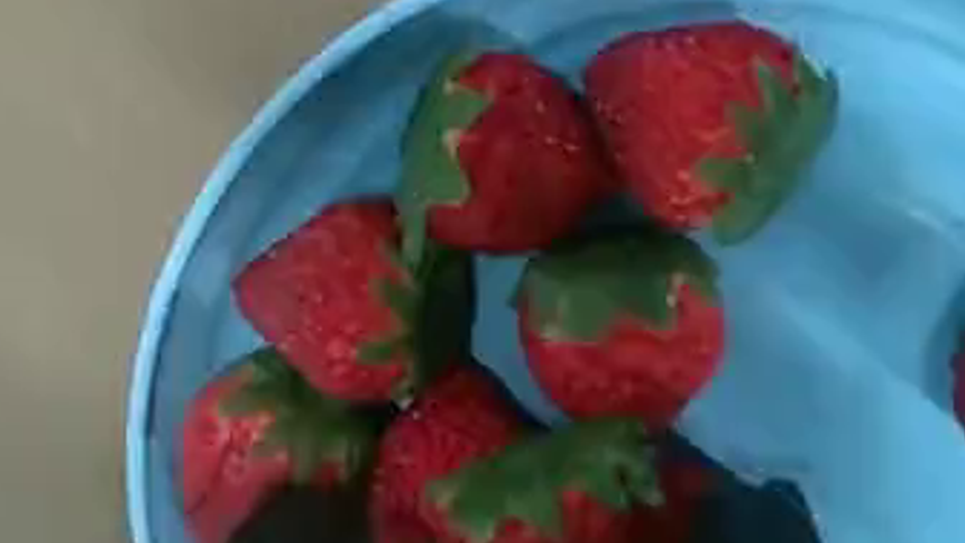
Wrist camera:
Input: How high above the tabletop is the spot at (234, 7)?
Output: 0 millimetres.
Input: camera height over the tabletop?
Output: 181 millimetres.
